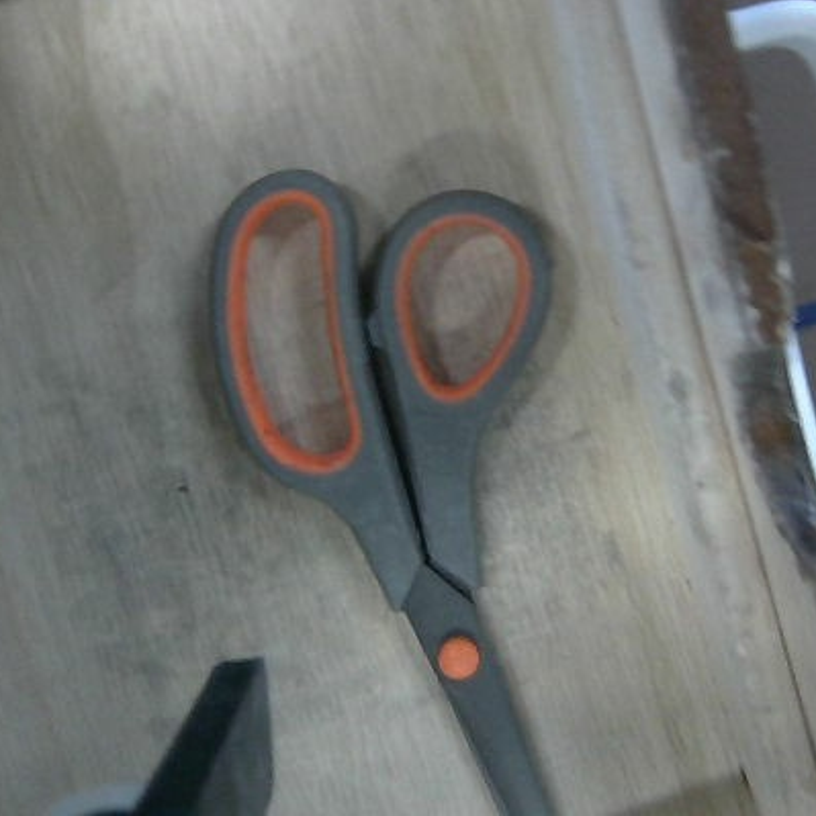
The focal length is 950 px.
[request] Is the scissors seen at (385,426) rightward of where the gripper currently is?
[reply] No
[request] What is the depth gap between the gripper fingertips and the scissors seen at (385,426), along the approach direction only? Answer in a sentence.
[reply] That'd be 6.6 cm.
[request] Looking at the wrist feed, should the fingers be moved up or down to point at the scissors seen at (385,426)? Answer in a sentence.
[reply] Shift up, then it points at the scissors seen at (385,426).
